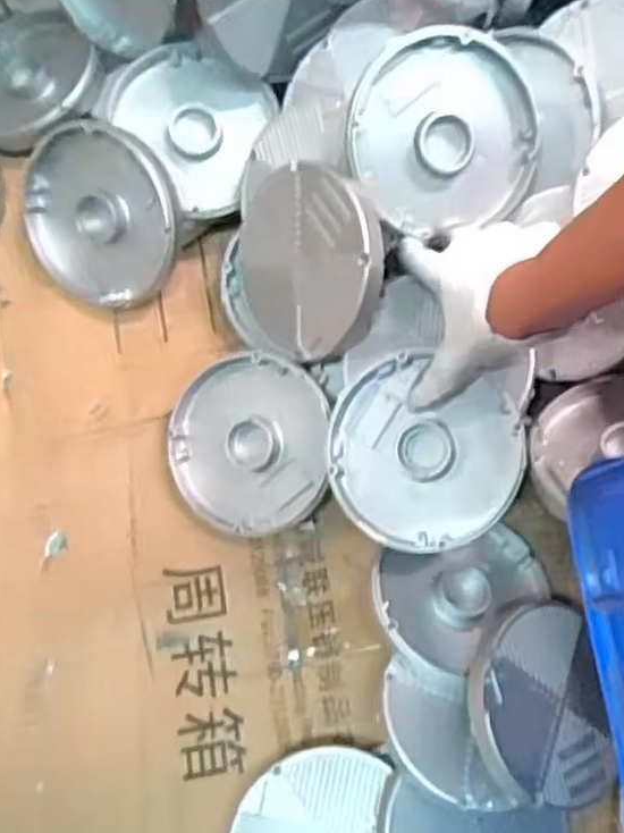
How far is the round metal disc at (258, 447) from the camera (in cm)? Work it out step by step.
Endpoints: (247, 352), (248, 541)
True span ~ 14.9 cm
Apparent span = sqrt((248 - 247)**2 + (541 - 352)**2) = 189 px
Focal length ~ 790 px
Distance from the camera = focal length * true span / apparent span = 790 * 14.9 / 189 = 62.3 cm
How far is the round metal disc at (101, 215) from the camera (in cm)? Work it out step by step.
Endpoints: (100, 121), (100, 310)
True span ~ 15.3 cm
Apparent span = 310 - 121 = 189 px
Distance from the camera = focal length * true span / apparent span = 790 * 15.3 / 189 = 64.0 cm
